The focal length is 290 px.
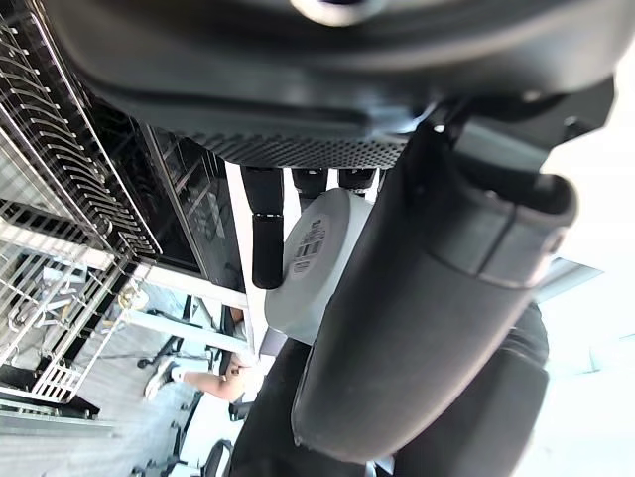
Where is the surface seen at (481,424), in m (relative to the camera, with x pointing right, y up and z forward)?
(0.048, -0.056, 0.096)

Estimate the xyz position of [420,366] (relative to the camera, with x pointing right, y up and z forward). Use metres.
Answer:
(0.016, -0.021, 0.054)

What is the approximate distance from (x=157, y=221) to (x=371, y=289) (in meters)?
0.599

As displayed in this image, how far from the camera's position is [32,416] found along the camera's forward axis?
12.64 inches

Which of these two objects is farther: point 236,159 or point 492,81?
point 236,159

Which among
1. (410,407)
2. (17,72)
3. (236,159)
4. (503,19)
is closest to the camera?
(503,19)

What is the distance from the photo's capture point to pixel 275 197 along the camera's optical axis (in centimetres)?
13.0

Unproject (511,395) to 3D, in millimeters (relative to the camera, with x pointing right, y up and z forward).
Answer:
(58, -46, 96)

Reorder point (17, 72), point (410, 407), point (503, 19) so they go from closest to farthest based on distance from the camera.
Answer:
point (503, 19) → point (410, 407) → point (17, 72)

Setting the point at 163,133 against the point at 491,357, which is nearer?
the point at 491,357

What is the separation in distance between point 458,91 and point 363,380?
5.3 cm

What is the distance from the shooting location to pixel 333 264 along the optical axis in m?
0.104

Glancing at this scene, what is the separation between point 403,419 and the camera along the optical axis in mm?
61

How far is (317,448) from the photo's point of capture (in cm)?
7.6

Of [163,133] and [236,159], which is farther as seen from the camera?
[163,133]

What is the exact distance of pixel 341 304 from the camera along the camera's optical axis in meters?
0.062

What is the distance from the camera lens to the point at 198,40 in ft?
0.127

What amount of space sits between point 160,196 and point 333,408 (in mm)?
526

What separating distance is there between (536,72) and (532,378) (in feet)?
0.315

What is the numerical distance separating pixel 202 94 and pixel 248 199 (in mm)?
88

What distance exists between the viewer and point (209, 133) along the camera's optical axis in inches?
2.45

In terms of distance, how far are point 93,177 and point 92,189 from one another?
39 millimetres

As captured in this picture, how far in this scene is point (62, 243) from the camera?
0.700m
